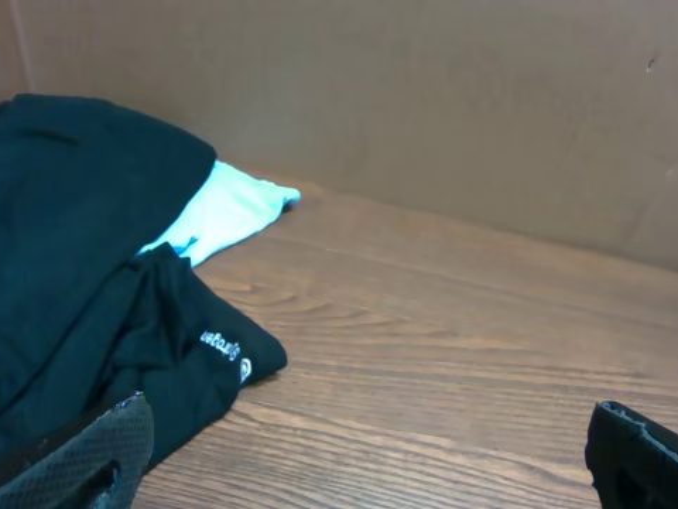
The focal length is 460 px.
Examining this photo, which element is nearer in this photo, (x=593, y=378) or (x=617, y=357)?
(x=593, y=378)

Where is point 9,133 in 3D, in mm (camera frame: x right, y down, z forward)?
(-346, -127, 506)

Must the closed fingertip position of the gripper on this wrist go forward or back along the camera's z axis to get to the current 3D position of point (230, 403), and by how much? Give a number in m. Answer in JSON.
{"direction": "forward", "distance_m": 0.196}

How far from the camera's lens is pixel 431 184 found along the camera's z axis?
600 millimetres

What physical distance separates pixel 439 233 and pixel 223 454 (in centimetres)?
38.3

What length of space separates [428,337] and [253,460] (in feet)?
0.598

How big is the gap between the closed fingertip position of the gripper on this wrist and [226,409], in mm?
216

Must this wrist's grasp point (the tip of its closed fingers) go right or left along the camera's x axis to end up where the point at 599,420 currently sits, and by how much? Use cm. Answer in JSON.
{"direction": "right", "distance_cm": 4.6}

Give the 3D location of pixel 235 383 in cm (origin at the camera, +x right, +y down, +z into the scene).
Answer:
(-6.6, 8.2, 29.8)

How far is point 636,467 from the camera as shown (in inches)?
2.96

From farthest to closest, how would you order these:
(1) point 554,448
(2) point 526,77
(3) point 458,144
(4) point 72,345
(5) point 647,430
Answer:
(3) point 458,144 > (2) point 526,77 > (1) point 554,448 > (4) point 72,345 > (5) point 647,430

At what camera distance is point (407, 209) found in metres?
0.609

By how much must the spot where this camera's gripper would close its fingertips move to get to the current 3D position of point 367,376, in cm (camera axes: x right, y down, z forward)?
(1.5, 5.6, 24.1)

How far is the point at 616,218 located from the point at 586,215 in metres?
0.041

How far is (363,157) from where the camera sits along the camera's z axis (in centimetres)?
59.1

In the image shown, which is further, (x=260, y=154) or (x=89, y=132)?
(x=260, y=154)

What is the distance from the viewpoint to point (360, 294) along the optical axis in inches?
16.64

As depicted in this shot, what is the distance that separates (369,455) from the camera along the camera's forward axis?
0.279 m

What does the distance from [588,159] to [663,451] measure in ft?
1.890

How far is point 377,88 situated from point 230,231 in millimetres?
242

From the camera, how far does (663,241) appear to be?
61.0 centimetres

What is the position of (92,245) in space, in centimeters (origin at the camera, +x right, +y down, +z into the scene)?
(-18.9, -0.7, 36.7)

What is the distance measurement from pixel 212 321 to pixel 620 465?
11.28 inches

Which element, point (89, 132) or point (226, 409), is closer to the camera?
point (226, 409)

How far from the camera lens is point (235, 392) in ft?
0.972

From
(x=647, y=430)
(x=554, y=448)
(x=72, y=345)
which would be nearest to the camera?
(x=647, y=430)

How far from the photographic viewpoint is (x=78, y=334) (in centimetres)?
29.0
